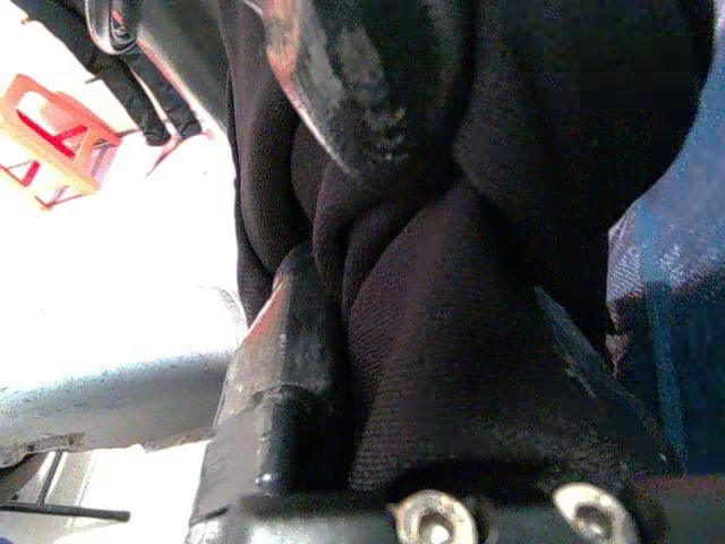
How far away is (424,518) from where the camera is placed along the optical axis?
0.182 ft

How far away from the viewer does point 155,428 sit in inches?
8.46

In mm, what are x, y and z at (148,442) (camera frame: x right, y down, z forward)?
(-103, 84, 220)

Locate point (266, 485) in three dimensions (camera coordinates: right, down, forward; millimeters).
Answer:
(-13, 30, 63)

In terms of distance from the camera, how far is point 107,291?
0.215m

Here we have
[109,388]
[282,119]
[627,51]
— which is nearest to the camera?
[627,51]

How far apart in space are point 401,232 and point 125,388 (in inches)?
7.12

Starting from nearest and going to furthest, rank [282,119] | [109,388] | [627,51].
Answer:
[627,51], [282,119], [109,388]

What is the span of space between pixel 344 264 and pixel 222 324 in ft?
0.504

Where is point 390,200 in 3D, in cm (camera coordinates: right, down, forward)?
(0.4, -0.9, 6.0)

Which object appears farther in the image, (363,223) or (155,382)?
(155,382)

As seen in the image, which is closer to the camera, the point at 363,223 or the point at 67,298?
the point at 363,223

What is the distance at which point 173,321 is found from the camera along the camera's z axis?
0.674 feet

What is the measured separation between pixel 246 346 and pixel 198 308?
154mm

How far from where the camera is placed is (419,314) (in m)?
0.054

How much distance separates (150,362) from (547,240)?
0.602 ft

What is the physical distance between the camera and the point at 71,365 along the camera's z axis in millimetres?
190

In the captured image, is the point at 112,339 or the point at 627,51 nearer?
the point at 627,51

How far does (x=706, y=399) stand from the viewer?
20.1cm

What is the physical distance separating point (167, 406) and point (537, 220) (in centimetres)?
19.8

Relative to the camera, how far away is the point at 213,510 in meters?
0.067

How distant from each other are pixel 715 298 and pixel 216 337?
22.2 centimetres

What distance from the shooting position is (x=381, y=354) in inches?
2.26
